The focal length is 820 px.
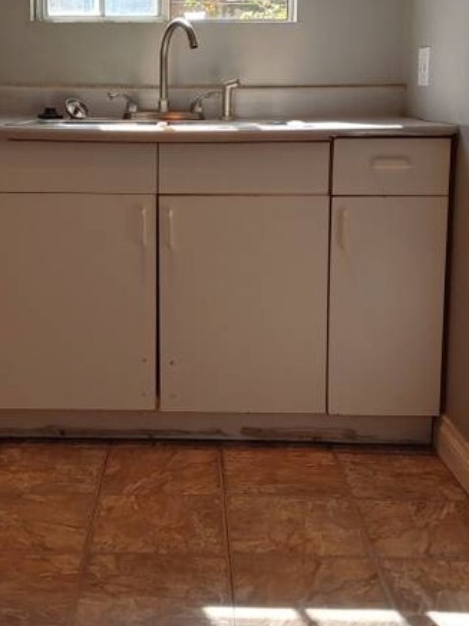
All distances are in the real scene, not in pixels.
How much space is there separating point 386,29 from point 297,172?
793mm

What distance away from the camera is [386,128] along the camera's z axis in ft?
7.15

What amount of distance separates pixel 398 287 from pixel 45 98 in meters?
1.28

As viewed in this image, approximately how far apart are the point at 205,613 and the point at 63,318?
0.93m

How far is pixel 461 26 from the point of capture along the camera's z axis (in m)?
2.11

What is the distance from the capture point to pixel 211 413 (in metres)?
2.38

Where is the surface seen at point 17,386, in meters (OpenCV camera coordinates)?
(-0.60, 0.20, 2.28)

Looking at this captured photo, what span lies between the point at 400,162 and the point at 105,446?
3.72 feet

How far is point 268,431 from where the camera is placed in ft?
7.90

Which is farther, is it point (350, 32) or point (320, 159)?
point (350, 32)

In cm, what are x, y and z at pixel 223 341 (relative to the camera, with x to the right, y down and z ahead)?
(-3, 8, 229)

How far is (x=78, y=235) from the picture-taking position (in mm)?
2204

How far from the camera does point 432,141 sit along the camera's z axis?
218 centimetres

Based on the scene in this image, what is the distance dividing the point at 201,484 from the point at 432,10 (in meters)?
1.48

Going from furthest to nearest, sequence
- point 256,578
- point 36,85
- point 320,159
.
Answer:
point 36,85 > point 320,159 > point 256,578

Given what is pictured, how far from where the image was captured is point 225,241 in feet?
7.33

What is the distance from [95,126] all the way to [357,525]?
1.20 meters

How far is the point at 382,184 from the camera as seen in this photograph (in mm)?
2212

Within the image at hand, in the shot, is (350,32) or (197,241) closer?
(197,241)

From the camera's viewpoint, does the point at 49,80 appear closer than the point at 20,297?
No

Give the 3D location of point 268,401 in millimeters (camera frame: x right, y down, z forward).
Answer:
(91, 240, 2336)

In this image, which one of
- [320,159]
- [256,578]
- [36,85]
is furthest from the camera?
[36,85]

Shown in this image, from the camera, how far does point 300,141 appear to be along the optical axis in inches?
85.8
